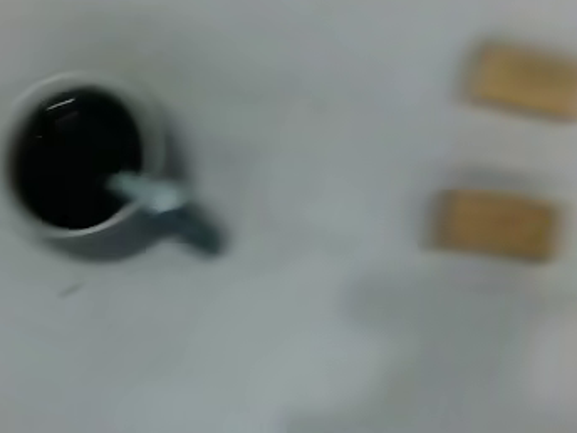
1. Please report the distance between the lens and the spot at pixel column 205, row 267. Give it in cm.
Around 56.7 cm.
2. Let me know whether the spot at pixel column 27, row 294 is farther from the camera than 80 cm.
No
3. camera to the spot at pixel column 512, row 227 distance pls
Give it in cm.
Maybe 53.8 cm.
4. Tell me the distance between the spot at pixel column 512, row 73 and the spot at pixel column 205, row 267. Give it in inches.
Approximately 7.7 in.
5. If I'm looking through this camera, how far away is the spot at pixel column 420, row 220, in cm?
Roughly 56.8 cm from the viewpoint.
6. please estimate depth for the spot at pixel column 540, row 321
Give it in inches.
22.1 in from the camera.
